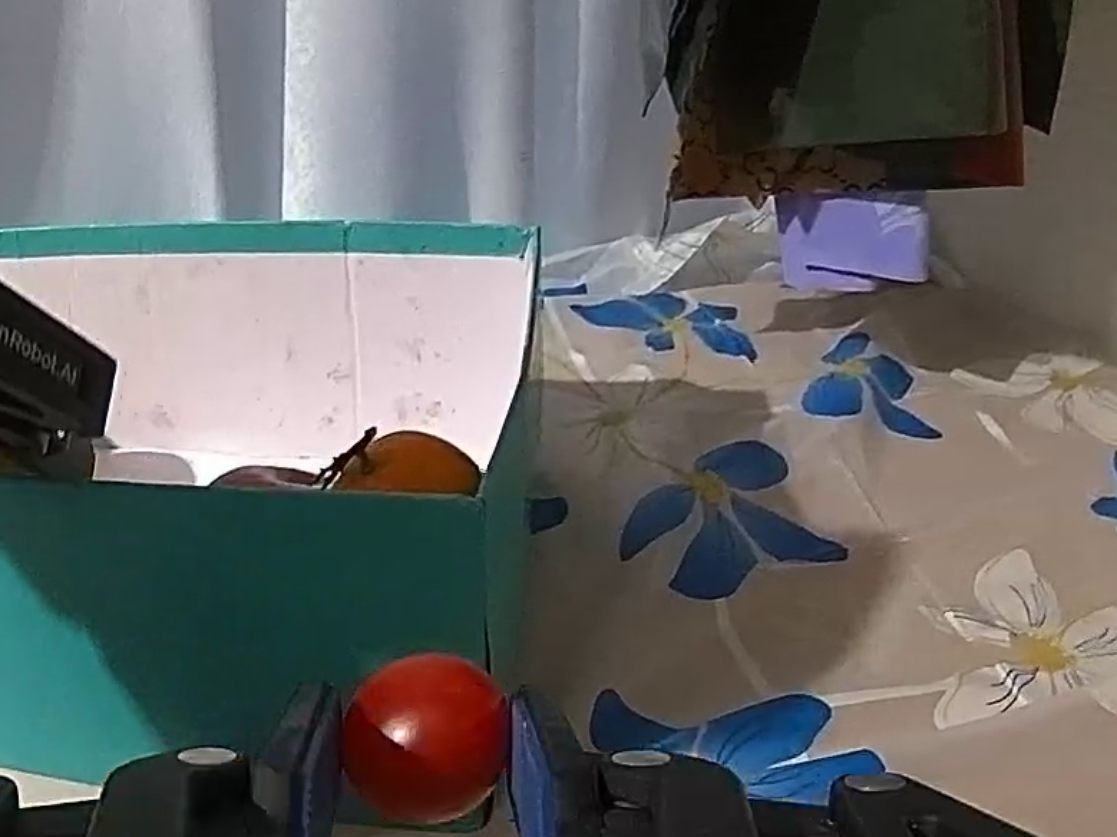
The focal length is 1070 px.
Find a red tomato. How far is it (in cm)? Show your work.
Position in the image: (423, 728)
Edge pixels: (425, 654), (425, 823)
Span in the image = 823 - 654 = 169 px
Actual span: about 2.3 cm
Depth = focal length * actual span / span in the image = 1070 * 2.3 / 169 = 14.6 cm
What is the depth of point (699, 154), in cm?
47.5
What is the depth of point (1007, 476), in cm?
43.3
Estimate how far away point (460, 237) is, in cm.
41.5
